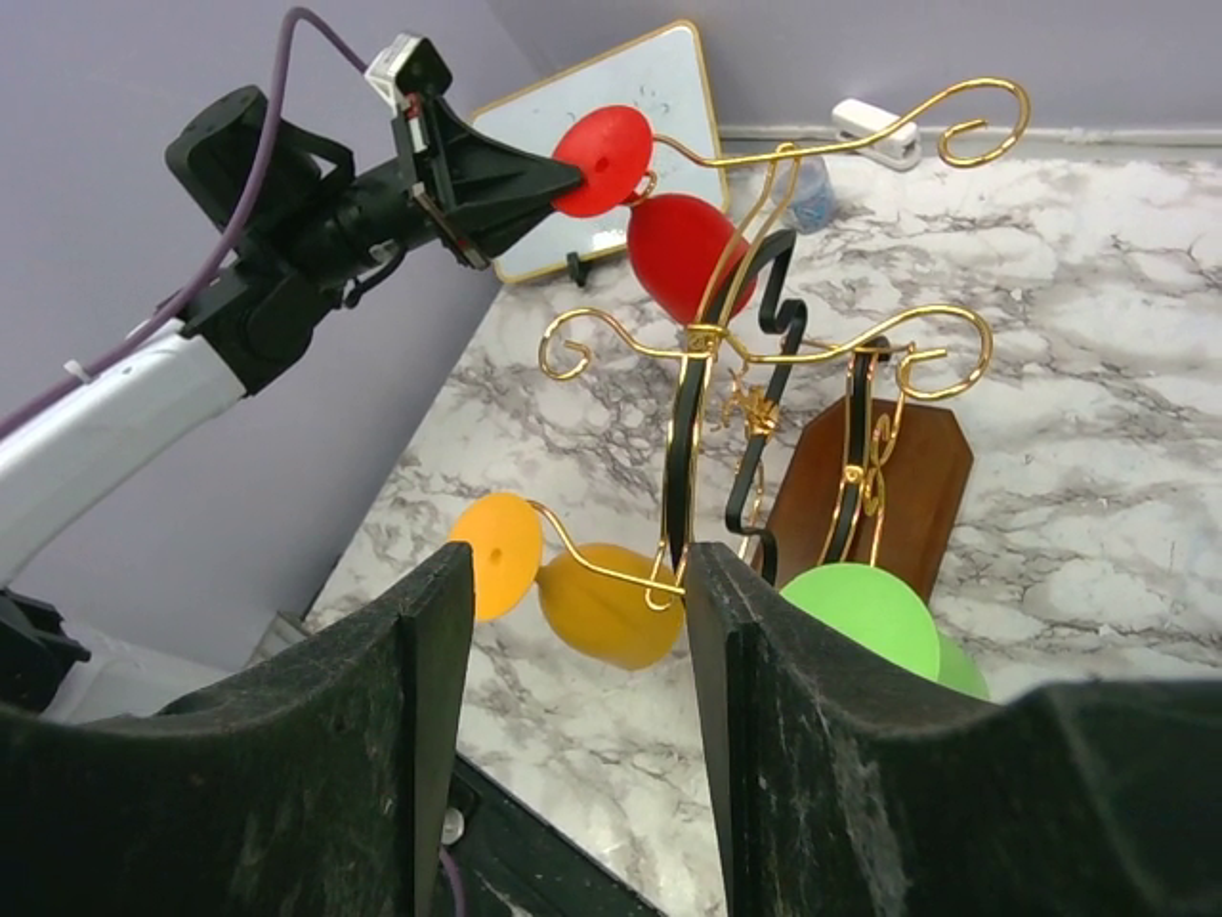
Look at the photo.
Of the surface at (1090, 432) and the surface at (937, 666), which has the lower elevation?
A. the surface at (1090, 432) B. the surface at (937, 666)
A.
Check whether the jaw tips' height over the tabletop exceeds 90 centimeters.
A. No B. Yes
A.
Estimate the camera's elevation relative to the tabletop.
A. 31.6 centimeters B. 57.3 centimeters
B.
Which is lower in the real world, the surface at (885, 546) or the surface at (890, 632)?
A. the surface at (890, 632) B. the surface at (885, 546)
B.
